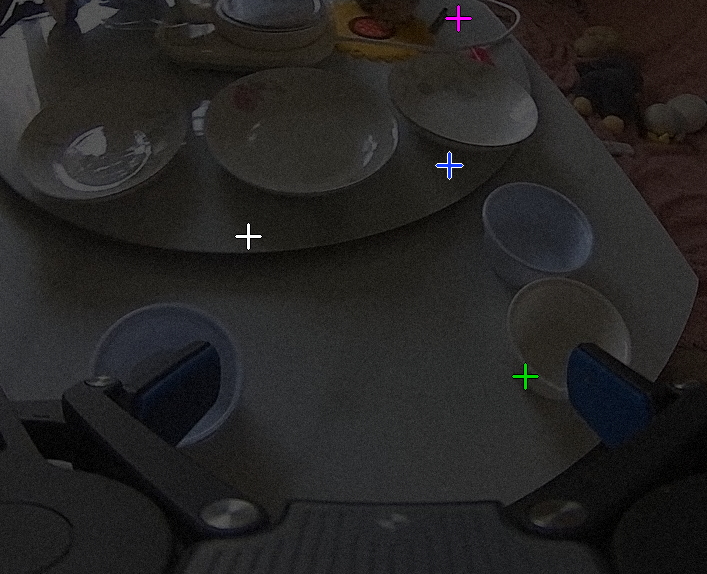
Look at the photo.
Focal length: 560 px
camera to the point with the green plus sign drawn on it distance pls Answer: Its depth is about 466 millimeters.
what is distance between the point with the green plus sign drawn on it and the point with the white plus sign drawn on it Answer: Somewhere around 276 millimeters.
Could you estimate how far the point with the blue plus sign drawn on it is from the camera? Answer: It's roughly 600 millimeters from the lens.
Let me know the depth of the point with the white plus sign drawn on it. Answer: Looks like 513 millimeters.
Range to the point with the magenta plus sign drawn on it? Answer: Around 821 millimeters.
